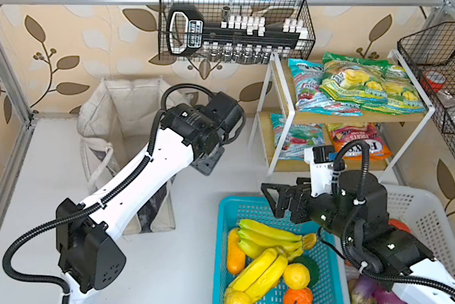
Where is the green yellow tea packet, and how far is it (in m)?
(347, 79), 0.756 m
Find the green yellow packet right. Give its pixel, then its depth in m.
(403, 96), 0.762 m
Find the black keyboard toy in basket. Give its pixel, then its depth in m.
(238, 36), 0.845 m
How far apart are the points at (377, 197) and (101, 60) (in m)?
0.824
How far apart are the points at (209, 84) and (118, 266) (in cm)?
74.8
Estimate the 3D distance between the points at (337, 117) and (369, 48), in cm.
45.5
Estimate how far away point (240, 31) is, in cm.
84.5
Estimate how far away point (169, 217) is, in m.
0.988
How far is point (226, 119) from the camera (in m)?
0.650
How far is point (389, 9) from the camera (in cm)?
97.7
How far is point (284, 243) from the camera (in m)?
0.901
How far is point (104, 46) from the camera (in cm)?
106.7
